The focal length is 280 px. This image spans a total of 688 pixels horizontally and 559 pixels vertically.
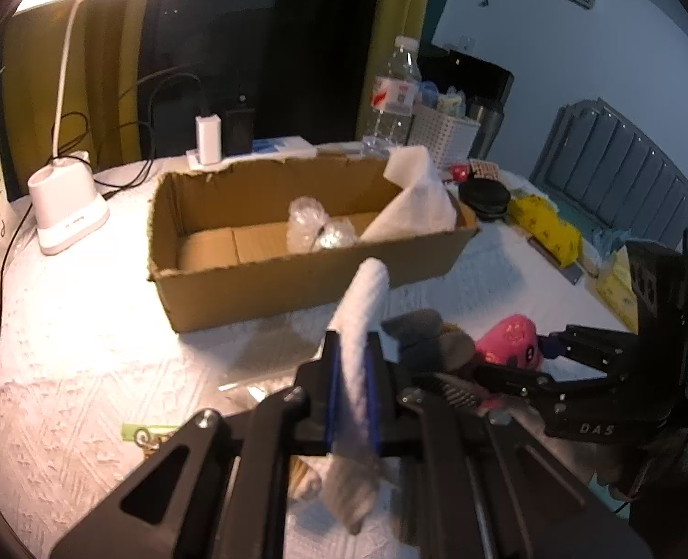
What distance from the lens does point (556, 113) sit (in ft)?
4.283

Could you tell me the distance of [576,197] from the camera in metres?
1.495

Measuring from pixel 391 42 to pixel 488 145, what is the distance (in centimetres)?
57.5

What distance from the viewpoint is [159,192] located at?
0.585ft

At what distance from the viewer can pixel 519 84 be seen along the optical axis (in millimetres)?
1335

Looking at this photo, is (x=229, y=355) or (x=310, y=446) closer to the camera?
(x=310, y=446)

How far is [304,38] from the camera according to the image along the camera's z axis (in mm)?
649

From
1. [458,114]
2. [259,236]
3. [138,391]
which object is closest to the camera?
[138,391]

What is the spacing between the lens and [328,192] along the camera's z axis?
11.19 inches

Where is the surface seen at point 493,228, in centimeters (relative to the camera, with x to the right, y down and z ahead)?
(22.3, -7.6, 37.5)

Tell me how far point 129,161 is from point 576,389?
0.692 m

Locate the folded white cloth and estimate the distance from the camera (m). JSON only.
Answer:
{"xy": [359, 341], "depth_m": 0.105}

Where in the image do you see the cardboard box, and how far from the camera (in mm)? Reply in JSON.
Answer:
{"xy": [306, 277], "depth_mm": 178}

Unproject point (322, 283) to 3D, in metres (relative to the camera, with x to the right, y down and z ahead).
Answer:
(-0.015, 0.003, 0.192)

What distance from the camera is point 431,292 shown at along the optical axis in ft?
0.841

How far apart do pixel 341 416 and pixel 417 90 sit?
41.3cm

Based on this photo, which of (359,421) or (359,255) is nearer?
(359,421)

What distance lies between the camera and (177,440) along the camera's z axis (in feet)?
0.189

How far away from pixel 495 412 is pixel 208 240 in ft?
0.825
